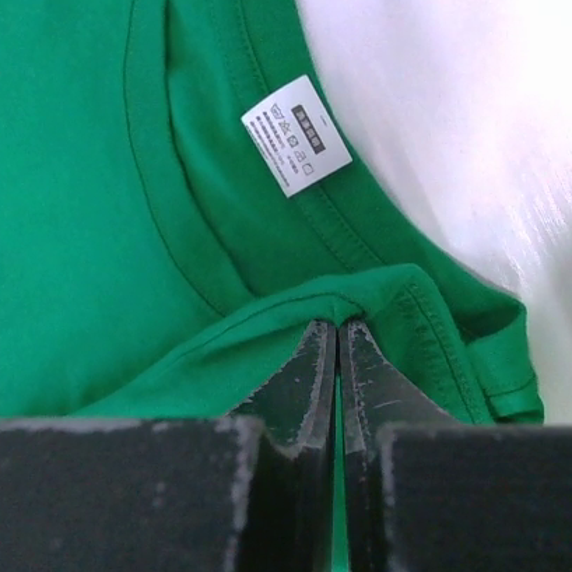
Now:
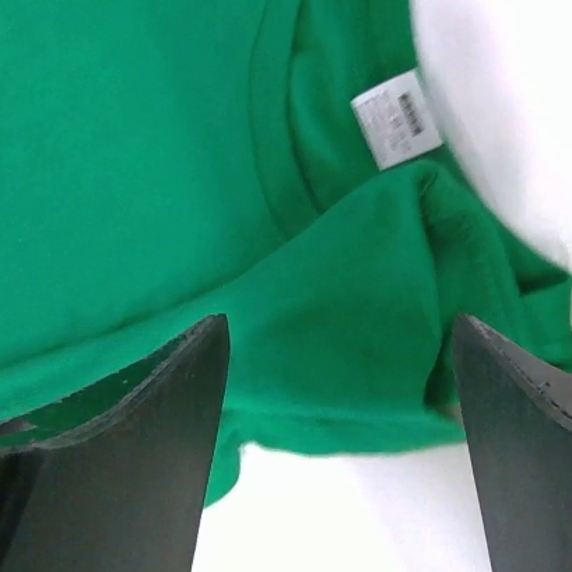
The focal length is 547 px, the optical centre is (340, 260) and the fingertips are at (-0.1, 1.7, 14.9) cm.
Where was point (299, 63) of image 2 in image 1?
[176, 79]
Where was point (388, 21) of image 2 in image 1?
[268, 18]
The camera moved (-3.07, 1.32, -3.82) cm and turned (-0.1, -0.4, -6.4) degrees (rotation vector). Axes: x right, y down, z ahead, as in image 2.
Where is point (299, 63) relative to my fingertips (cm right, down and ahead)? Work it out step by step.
Same point in image 1: (176, 79)
Lens distortion: small
With the camera's turn undone = (176, 79) rotated by (0.1, 0.4, 6.4) degrees = (201, 61)
Shift in x = 201 - 299 = -98 px
Pixels from centre = 201 - 340 = -139 px
Depth = (focal length * move right - pixels from centre * move ahead) / shift = (547 * (-3.07) - (-139) * (-3.82)) / (-98) = (-1679.29 - 530.98) / (-98) = -2210.27 / (-98) = 22.6 cm
Right of the camera = (x - centre x) * depth / focal length = (299 - 340) * 22.6 / 547 = -1.7 cm
Down from the camera = (y - centre y) * depth / focal length = (63 - 260) * 22.6 / 547 = -8.1 cm
From the fingertips = (right, down, depth) - fingertips = (-1.7, -8.1, 22.6) - (-0.1, 1.7, 14.9) = (-1.6, -9.8, 7.7) cm
Between the fingers? no
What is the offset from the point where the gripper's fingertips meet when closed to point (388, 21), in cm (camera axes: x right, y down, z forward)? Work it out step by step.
Same point in image 1: (268, 18)
Lens distortion: small
With the camera's turn undone = (268, 18) rotated by (0.1, 0.4, 6.4) degrees = (299, 11)
Shift in x = 299 - 388 = -89 px
Pixels from centre = 299 - 340 = -41 px
Depth = (focal length * move right - pixels from centre * move ahead) / shift = (547 * (-3.07) - (-41) * (-3.82)) / (-89) = (-1679.29 - 156.62) / (-89) = -1835.91 / (-89) = 20.6 cm
Right of the camera = (x - centre x) * depth / focal length = (388 - 340) * 20.6 / 547 = 1.8 cm
Down from the camera = (y - centre y) * depth / focal length = (21 - 260) * 20.6 / 547 = -9.0 cm
From the fingertips = (right, down, depth) - fingertips = (1.8, -9.0, 20.6) - (-0.1, 1.7, 14.9) = (1.9, -10.7, 5.7) cm
Between the fingers? no
